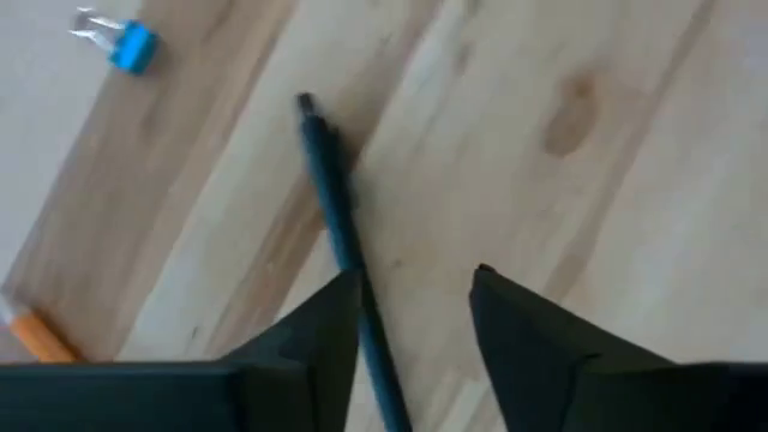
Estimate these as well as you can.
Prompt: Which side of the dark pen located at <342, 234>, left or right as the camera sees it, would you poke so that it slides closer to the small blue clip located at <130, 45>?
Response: Right.

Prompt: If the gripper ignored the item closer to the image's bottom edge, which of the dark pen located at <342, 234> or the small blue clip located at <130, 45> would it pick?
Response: The small blue clip.

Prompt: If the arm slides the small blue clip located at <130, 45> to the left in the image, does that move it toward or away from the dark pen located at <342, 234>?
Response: Away from.

